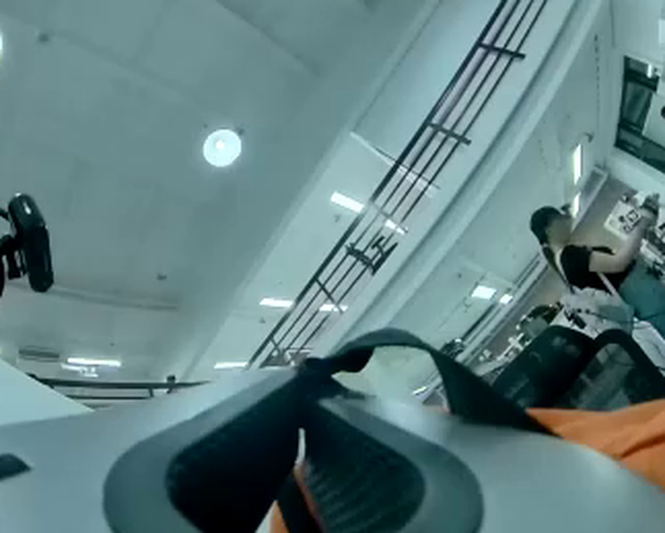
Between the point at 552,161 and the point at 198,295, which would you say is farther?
the point at 198,295

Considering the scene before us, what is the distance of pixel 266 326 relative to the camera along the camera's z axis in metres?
8.121

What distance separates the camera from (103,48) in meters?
2.926

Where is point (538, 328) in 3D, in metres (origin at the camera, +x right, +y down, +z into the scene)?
(1.963, 0.637, 2.756)

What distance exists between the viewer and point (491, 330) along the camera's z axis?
10.288 ft

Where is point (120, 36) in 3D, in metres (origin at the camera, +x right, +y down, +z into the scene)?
(-2.903, -3.098, 2.940)

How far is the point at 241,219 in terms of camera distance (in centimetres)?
570.0

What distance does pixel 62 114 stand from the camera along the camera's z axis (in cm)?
316.2

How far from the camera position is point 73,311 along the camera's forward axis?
5.190 metres

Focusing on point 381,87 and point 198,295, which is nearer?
point 381,87

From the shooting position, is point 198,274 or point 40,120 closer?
point 40,120

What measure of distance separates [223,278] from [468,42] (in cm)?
581.9

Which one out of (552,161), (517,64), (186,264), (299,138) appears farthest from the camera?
(186,264)

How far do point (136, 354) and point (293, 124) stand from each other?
668.8 cm

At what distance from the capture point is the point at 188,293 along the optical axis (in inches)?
260.55

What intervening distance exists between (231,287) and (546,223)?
17.342 ft

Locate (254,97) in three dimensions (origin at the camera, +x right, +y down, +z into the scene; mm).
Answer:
(-1290, -2816, 4586)

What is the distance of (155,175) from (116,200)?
0.820m

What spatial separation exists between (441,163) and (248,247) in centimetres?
364.2

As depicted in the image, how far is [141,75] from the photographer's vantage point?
11.352ft

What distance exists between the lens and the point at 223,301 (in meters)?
5.942

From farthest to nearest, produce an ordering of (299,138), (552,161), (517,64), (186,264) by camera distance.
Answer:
(186,264), (299,138), (552,161), (517,64)

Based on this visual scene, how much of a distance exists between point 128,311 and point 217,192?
338.0 cm
